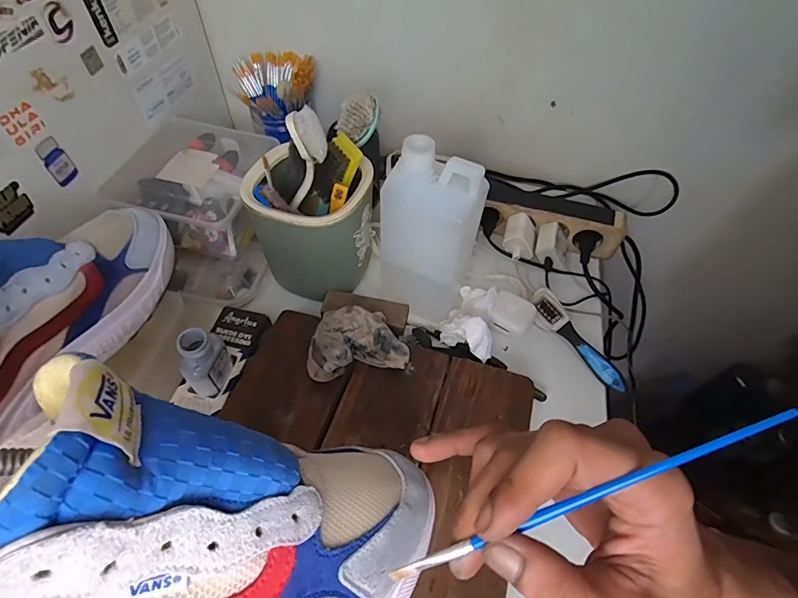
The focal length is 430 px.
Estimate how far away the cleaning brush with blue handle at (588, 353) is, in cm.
49.6
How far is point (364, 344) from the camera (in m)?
0.413
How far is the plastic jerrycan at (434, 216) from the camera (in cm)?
44.7
